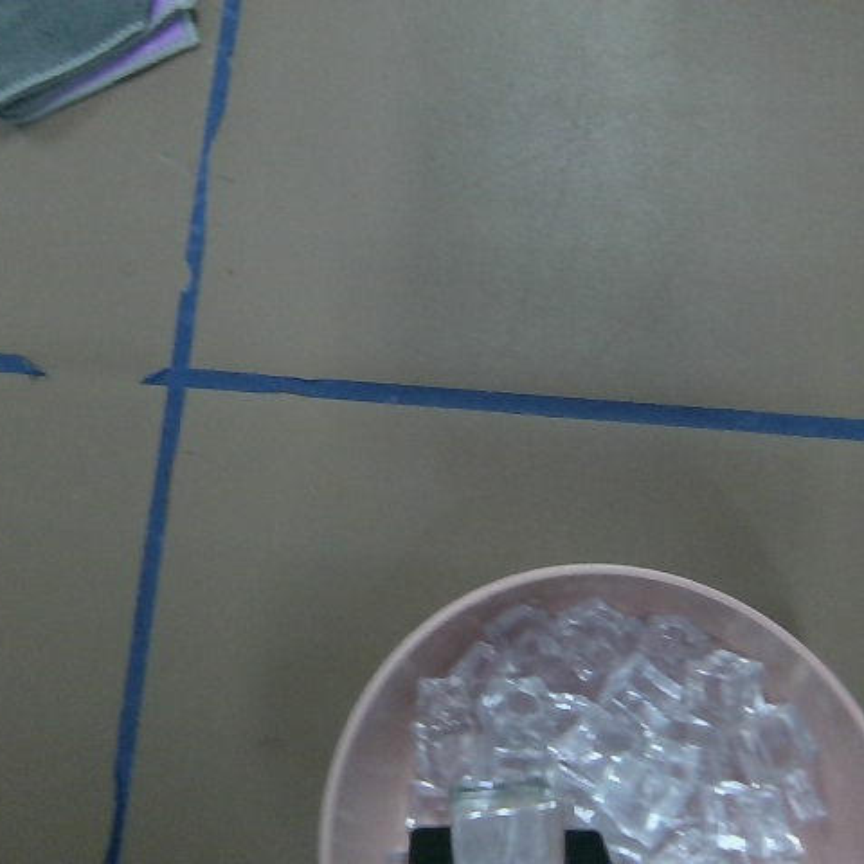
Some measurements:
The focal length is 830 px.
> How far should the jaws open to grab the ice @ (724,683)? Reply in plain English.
From the image, the width of the ice @ (724,683) is estimated at 1.1 inches.
